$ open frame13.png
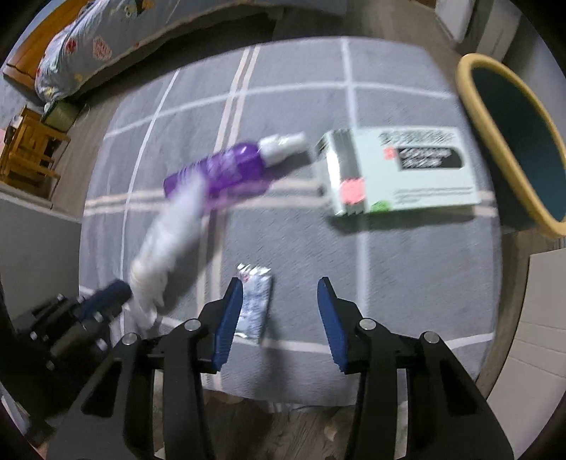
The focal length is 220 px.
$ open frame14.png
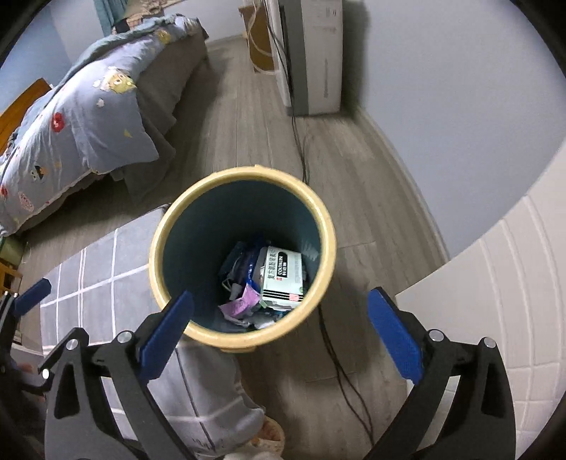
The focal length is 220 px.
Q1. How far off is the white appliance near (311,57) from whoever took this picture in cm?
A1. 58.9 cm

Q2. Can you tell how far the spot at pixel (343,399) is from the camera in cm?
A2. 36.3 cm

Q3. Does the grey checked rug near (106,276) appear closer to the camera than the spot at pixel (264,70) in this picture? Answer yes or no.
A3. Yes

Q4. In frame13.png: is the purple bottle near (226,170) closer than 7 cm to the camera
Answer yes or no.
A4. No

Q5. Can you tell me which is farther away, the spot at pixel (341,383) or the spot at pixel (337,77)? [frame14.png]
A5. The spot at pixel (337,77)

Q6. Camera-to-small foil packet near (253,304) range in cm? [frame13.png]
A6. 16.5 cm

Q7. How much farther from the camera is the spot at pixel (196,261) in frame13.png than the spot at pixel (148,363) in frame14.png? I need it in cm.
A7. 12.8 cm

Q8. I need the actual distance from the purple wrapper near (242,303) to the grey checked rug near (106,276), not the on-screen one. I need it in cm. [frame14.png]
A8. 28.0 cm

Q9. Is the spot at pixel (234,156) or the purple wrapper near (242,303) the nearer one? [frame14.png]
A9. The purple wrapper near (242,303)

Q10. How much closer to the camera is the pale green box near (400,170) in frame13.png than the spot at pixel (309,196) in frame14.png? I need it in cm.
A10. 15.6 cm

